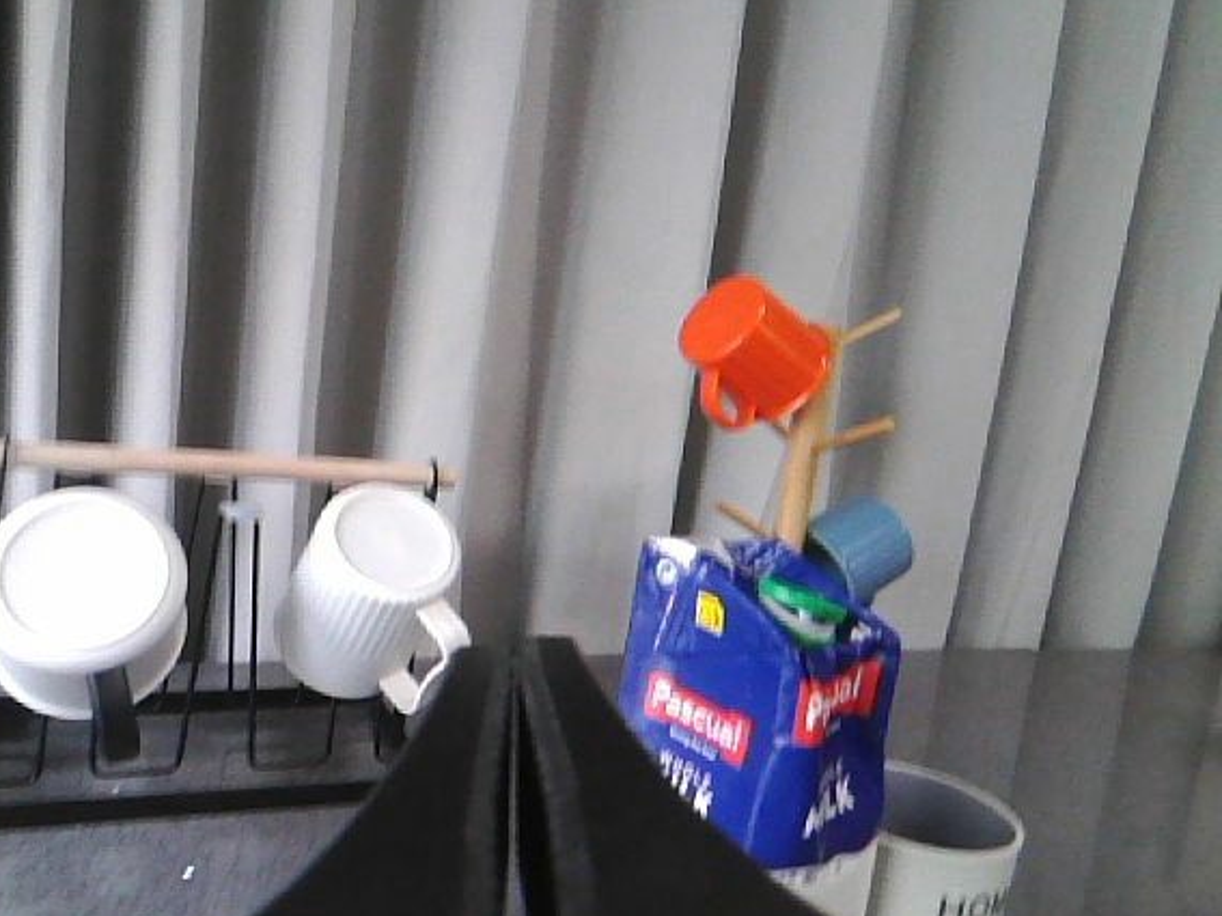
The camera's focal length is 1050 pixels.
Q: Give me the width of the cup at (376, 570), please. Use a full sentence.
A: A grasp on the cup at (376, 570) requires a jaw opening of about 3.7 in.
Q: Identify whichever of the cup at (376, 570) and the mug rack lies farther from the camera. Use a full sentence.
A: Between the cup at (376, 570) and the mug rack, the one lying at greater depth is the mug rack.
